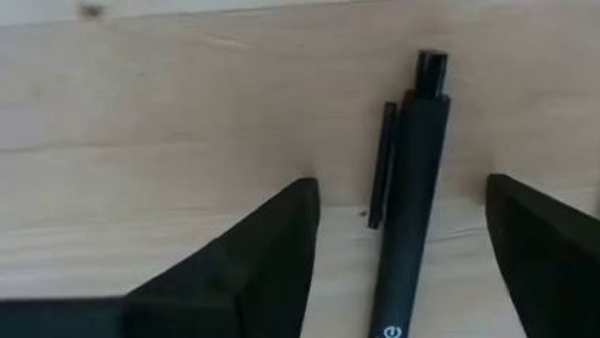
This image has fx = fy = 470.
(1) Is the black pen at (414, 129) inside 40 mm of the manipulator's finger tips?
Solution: Yep
